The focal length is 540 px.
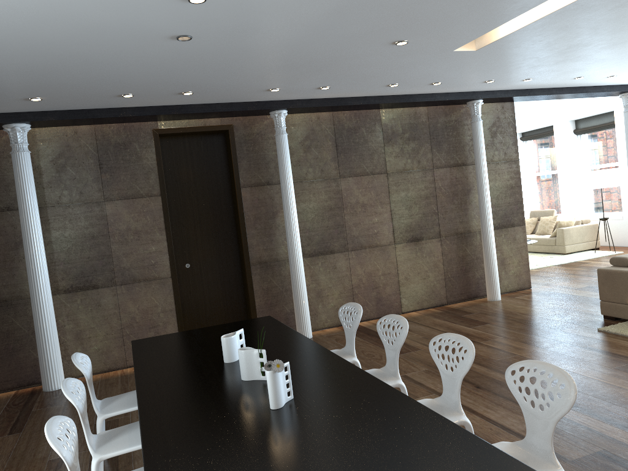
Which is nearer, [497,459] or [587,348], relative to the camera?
[497,459]

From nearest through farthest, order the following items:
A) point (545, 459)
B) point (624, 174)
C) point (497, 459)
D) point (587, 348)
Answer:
point (497, 459) → point (545, 459) → point (587, 348) → point (624, 174)

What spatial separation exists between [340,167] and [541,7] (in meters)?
3.40

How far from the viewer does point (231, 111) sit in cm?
645

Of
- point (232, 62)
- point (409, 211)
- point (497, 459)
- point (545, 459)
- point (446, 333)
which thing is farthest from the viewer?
point (409, 211)

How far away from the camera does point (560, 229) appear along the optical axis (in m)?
11.6

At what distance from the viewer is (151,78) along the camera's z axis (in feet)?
16.4

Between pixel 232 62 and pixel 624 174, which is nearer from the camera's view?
pixel 232 62

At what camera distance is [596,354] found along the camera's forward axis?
504 cm

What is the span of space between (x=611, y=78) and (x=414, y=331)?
4750mm

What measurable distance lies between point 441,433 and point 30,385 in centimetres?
555

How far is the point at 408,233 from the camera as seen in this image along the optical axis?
7740 millimetres

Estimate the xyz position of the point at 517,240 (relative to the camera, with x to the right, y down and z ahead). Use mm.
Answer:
(3143, 71, 8383)

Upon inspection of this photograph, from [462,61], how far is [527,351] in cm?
305

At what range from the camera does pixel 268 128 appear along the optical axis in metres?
7.04

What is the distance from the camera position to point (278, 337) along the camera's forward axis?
13.2 ft

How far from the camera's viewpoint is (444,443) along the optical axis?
6.65ft

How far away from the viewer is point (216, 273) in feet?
23.2

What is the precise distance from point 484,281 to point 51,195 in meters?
6.01

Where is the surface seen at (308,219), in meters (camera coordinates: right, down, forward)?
(-0.08, -0.21, 7.23)

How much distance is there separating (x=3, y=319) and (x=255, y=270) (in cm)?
290

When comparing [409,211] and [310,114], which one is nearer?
[310,114]

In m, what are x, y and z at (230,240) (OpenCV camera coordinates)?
(-1.10, 0.06, 7.12)
